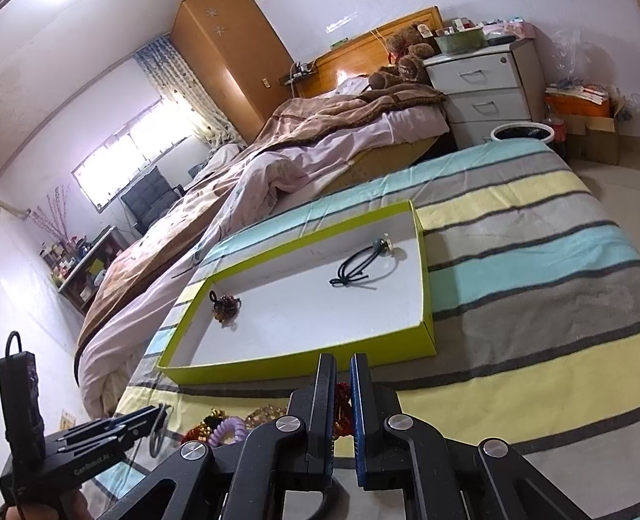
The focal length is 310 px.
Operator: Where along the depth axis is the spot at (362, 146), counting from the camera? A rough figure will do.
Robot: approximately 100 centimeters
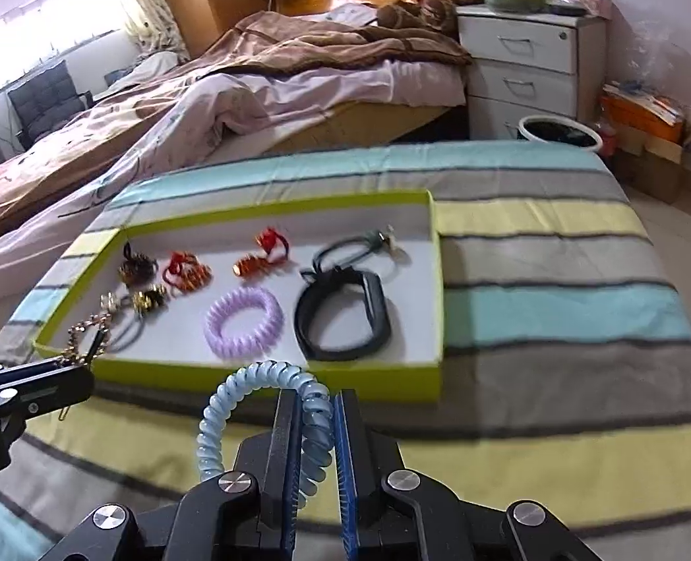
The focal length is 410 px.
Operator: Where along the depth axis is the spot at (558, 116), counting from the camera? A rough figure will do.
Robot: approximately 103 centimeters
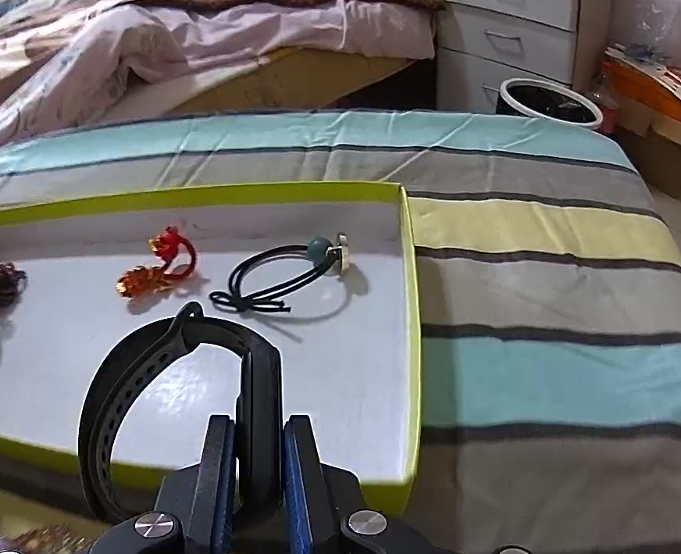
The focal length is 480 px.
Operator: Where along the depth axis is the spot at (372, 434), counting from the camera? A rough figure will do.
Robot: approximately 17 centimeters
